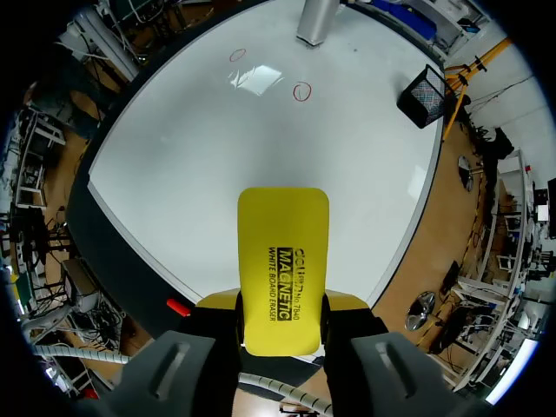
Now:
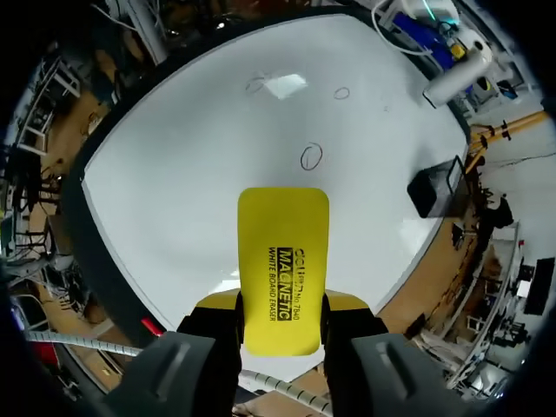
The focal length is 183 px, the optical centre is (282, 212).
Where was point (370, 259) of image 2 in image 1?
[388, 167]
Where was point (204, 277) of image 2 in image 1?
[226, 221]
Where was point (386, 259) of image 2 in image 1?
[402, 167]
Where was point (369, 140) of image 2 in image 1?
[348, 72]
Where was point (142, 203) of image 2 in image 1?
[152, 171]
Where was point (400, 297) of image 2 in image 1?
[431, 209]
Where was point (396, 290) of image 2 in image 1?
[425, 200]
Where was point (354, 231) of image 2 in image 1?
[363, 142]
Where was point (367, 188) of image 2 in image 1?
[359, 106]
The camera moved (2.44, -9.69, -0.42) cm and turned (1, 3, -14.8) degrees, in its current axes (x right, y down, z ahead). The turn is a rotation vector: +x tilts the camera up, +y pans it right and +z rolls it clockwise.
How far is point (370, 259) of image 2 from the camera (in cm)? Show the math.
In image 1: (388, 167)
Lens distortion: too large to triangulate
Estimated depth ≈ 26.0 cm
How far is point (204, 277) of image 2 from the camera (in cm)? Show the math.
In image 1: (226, 221)
Lens distortion: too large to triangulate
Estimated depth ≈ 23.0 cm
